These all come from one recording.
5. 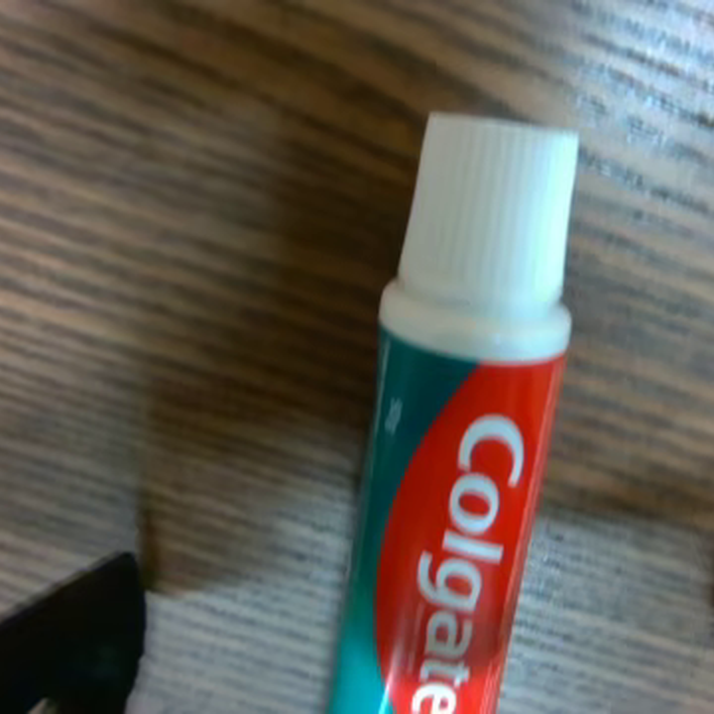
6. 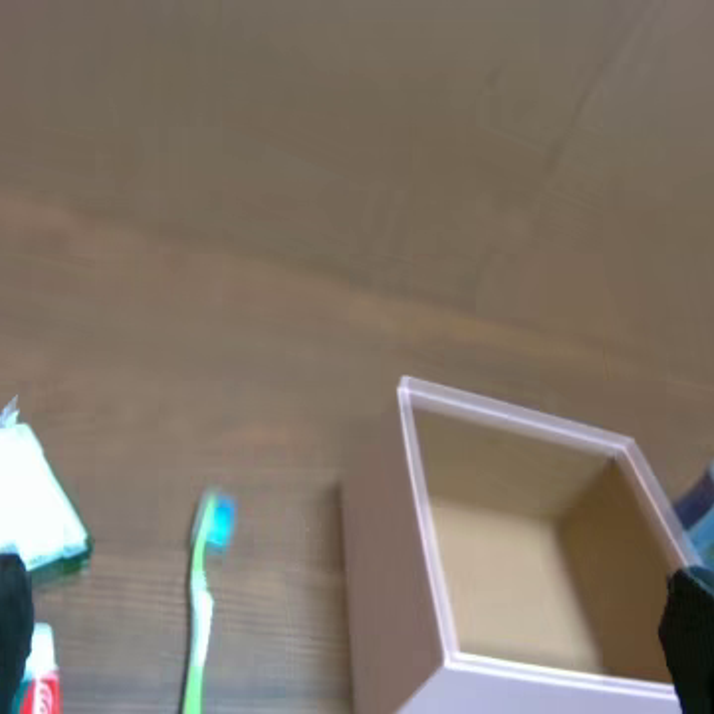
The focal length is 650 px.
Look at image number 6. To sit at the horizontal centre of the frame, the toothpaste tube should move right.
